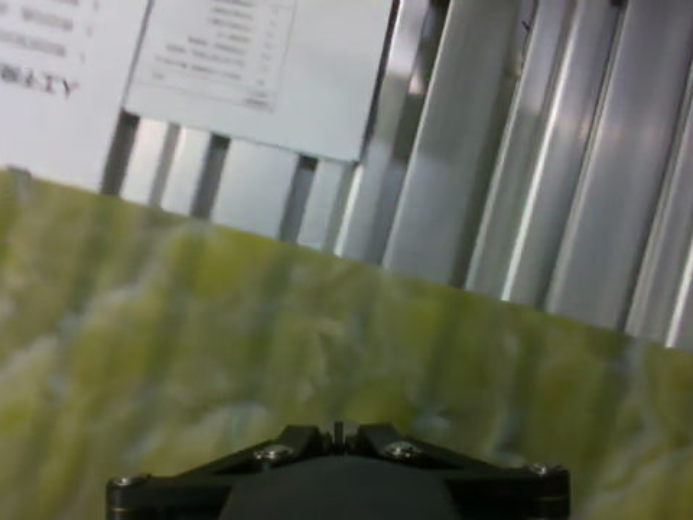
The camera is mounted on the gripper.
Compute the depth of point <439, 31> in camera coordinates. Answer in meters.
0.294 meters.
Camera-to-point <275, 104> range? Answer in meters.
0.288 meters.
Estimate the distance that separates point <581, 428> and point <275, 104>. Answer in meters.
0.201 meters.
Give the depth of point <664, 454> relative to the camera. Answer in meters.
0.300 meters.
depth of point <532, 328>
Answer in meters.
0.296 meters.
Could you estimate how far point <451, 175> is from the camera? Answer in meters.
0.295 meters.
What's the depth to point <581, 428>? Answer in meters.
0.298 meters.
